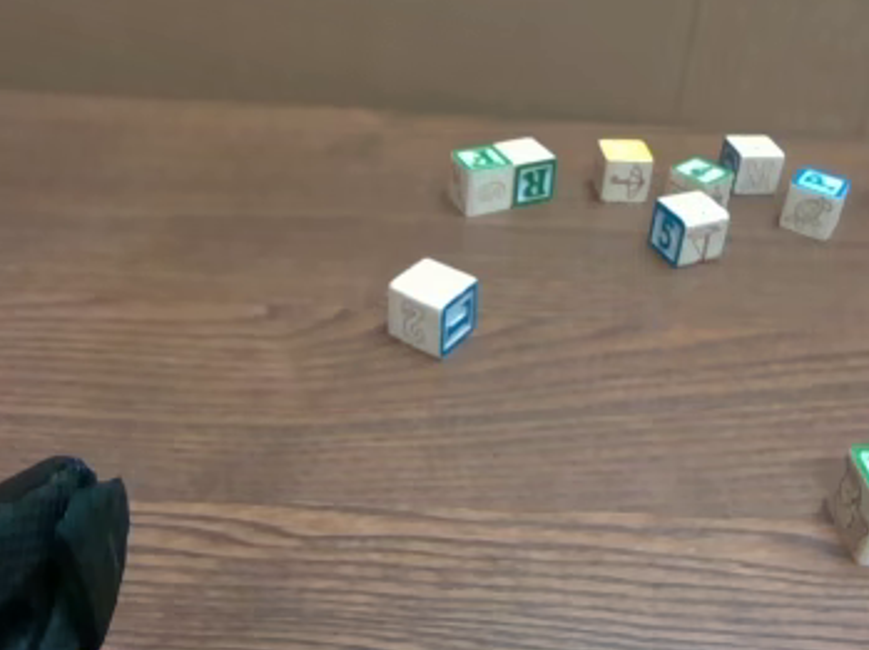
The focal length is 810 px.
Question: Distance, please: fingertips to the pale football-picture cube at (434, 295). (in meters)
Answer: 0.271 m.

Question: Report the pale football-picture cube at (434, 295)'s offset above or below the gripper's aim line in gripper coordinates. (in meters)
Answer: Down by 0.118 m.

